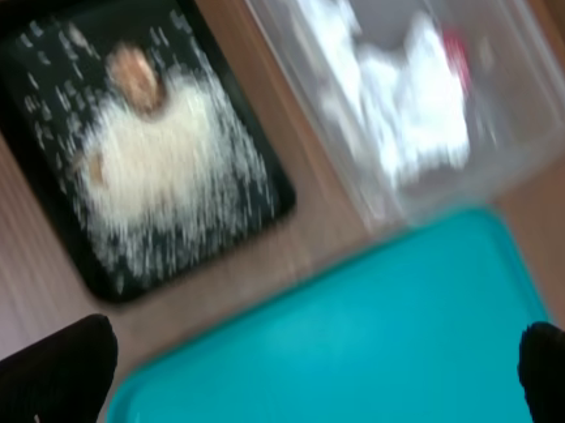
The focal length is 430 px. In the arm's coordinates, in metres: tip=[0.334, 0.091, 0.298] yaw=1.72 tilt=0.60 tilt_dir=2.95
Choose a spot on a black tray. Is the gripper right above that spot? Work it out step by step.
Black tray: pixel (125, 3)
Where the gripper would land: (244, 258)
Gap right in the picture ≈ -0.118 m
Gap up in the picture ≈ 0.235 m
Picture right, in the arm's axes = (cos(yaw), sin(yaw)) = (cos(1.72), sin(1.72)) = (-0.149, 0.989)
Picture up, in the arm's axes = (-sin(yaw), cos(yaw)) = (-0.989, -0.149)
Move = gap right · picture right + gap up · picture up = -0.118 · (-0.149, 0.989) + 0.235 · (-0.989, -0.149) = (-0.215, -0.152) m
Target = tip + move = (0.334, 0.091) + (-0.215, -0.152) = (0.119, -0.061) m
Distance to move = √((-0.215)² + (-0.152)²) = 0.263 m
Lined up (within 0.02 m)? 0.263 ≥ 0.02, so no
